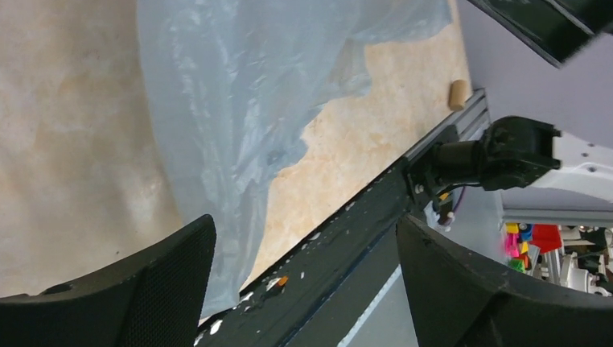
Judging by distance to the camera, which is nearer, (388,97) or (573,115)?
(388,97)

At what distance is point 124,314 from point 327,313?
11.53 inches

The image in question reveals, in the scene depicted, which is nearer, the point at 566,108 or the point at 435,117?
the point at 435,117

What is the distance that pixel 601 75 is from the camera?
2.022 feet

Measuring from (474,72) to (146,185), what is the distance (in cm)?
73.5

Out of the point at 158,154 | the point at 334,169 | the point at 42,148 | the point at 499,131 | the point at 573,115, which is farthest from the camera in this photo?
the point at 573,115

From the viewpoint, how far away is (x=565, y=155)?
0.421 metres

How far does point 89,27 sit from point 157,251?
0.569ft

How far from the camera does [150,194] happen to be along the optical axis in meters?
0.227

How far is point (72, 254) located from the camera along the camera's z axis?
194mm

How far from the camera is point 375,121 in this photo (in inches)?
16.95

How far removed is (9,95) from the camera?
0.177 meters

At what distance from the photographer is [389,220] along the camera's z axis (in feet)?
1.442

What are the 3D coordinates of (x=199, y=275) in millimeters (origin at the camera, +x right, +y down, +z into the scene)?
(-39, 37, 125)

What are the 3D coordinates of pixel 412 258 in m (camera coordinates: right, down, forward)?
(0.039, 0.031, 0.126)

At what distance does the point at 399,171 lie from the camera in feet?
1.527

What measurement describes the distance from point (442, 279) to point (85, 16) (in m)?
0.234

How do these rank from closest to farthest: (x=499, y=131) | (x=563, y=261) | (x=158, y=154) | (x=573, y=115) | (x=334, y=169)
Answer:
(x=158, y=154)
(x=334, y=169)
(x=499, y=131)
(x=573, y=115)
(x=563, y=261)

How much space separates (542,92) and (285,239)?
0.648 m

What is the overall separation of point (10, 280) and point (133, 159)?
8.8cm

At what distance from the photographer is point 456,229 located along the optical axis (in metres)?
0.595

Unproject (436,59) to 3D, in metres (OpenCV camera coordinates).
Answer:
(0.214, -0.187, 0.574)

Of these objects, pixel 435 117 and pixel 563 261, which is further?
pixel 563 261
